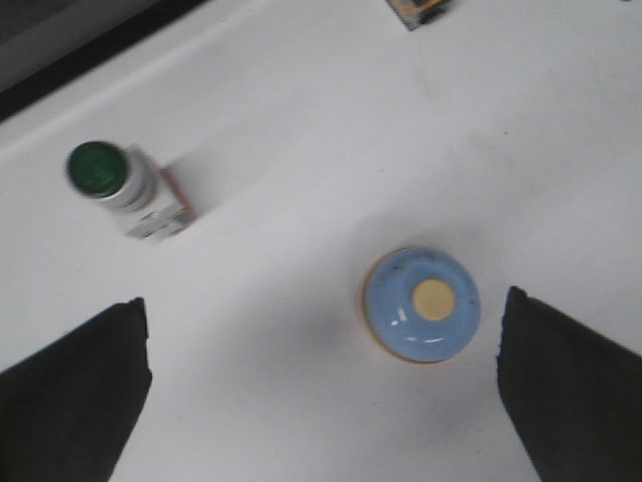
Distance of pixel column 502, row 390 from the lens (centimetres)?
9.7 cm

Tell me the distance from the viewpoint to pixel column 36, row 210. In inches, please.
11.0 in

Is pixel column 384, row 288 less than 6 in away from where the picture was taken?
no

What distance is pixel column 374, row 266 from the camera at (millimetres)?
276 mm

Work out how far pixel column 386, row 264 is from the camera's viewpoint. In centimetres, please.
25.1 cm

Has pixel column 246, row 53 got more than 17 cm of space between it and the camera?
yes

